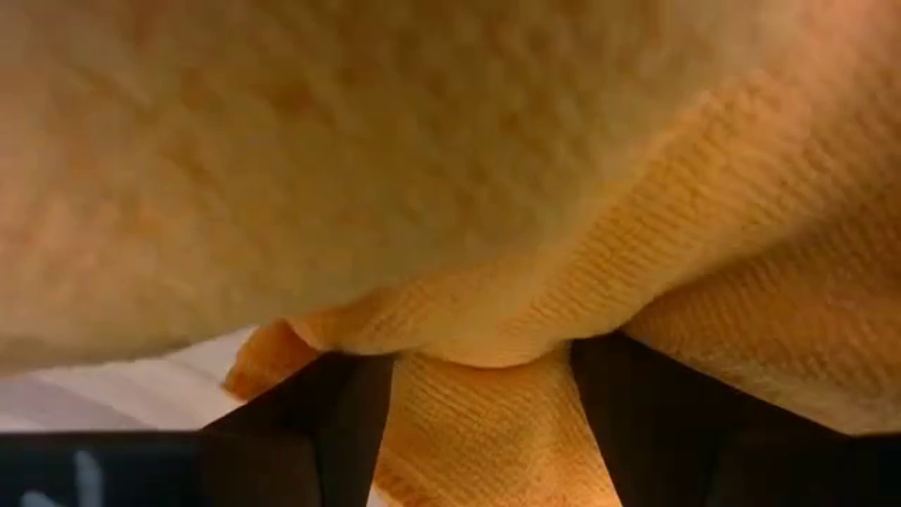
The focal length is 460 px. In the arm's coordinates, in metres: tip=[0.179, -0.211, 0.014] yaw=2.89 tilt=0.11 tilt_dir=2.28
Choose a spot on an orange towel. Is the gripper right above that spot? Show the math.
Orange towel: pixel (466, 282)
Where the gripper would land: (490, 333)
Error right in the image ≈ -0.008 m
Error up in the image ≈ 0.025 m
Image right, in the arm's axes = (cos(yaw), sin(yaw)) = (cos(2.89), sin(2.89)) = (-0.969, 0.249)
Image up, in the arm's axes = (-sin(yaw), cos(yaw)) = (-0.249, -0.969)
Move = error right * image right + error up * image up = -0.008 * (-0.969, 0.249) + 0.025 * (-0.249, -0.969) = (0.002, -0.026) m
New position = tip + move = (0.179, -0.211) + (0.002, -0.026) = (0.181, -0.237) m
Distance to move = sqrt(0.002^2 + (-0.026)^2) = 0.026 m
Lined up (within 0.02 m)? 0.026 >= 0.02, so no
